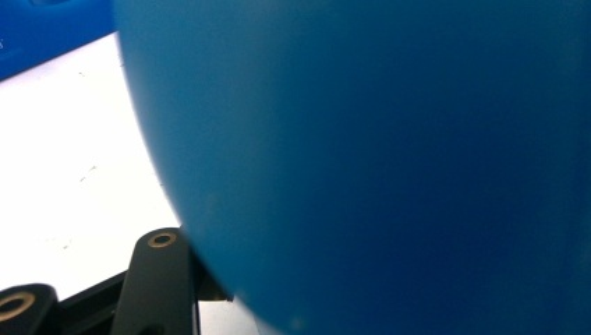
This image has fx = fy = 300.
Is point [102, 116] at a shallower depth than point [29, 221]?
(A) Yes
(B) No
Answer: B
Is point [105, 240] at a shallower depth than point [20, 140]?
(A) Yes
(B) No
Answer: A
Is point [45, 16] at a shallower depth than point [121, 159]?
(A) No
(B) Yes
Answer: A
